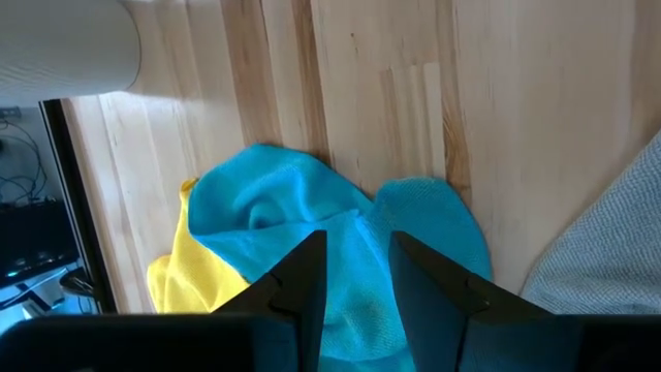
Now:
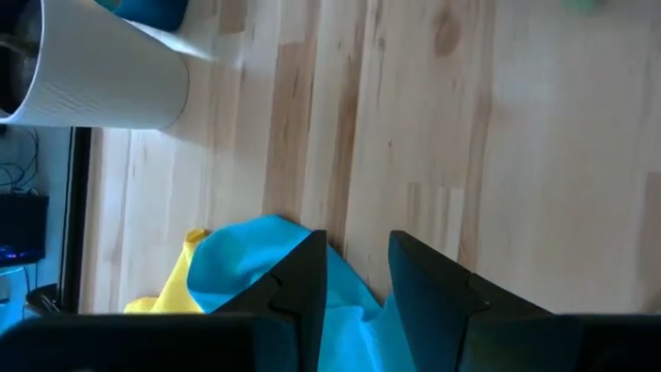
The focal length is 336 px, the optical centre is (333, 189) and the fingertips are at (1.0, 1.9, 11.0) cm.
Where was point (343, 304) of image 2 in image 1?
[341, 211]
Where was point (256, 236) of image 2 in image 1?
[245, 170]
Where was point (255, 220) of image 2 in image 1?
[240, 154]
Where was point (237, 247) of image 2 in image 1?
[229, 186]
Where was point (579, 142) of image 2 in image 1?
out of view
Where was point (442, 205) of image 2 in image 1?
[418, 85]
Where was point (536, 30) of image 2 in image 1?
out of view
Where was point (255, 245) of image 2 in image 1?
[246, 179]
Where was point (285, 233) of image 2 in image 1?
[271, 158]
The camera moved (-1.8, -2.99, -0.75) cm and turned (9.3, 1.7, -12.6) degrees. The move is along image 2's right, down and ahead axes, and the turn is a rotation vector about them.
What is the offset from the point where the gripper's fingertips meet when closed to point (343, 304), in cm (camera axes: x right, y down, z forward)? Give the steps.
In image 1: (341, 211)
Lens distortion: small
Corrected for the turn = (341, 211) rotated by (-9.3, -1.7, 12.6) degrees = (320, 267)
Disparity in y = 267 − 304 = -37 px
Pixels from centre = 267 − 189 = 78 px
Depth = (focal length × move down − pixels from centre × move ahead) / disparity = (336 × (-2.99) − 78 × (-0.75)) / (-37) = (-1004.64 − (-58.5)) / (-37) = -946.14 / (-37) = 25.6 cm
Right of the camera = (x − centre x) × depth / focal length = (343 − 333) × 25.6 / 336 = 0.8 cm
Down from the camera = (y − centre y) × depth / focal length = (304 − 189) × 25.6 / 336 = 8.8 cm
Offset = (right, down, depth) − fingertips = (0.8, 8.8, 25.6) − (1.0, 1.9, 11.0) = (-0.2, 6.9, 14.6) cm
Between the fingers? no
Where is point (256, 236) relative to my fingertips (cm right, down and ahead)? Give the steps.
In image 1: (245, 170)
Lens distortion: small
Corrected for the turn = (245, 170) rotated by (-9.3, -1.7, 12.6) degrees = (235, 204)
Disparity in y = 204 − 236 = -32 px
Pixels from centre = 204 − 189 = 15 px
Depth = (focal length × move down − pixels from centre × move ahead) / disparity = (336 × (-2.99) − 15 × (-0.75)) / (-32) = (-1004.64 − (-11.25)) / (-32) = -993.39 / (-32) = 31.0 cm
Right of the camera = (x − centre x) × depth / focal length = (256 − 333) × 31.0 / 336 = -7.1 cm
Down from the camera = (y − centre y) × depth / focal length = (236 − 189) × 31.0 / 336 = 4.3 cm
Offset = (right, down, depth) − fingertips = (-7.1, 4.3, 31.0) − (1.0, 1.9, 11.0) = (-8.1, 2.4, 20.0) cm
Between the fingers? no
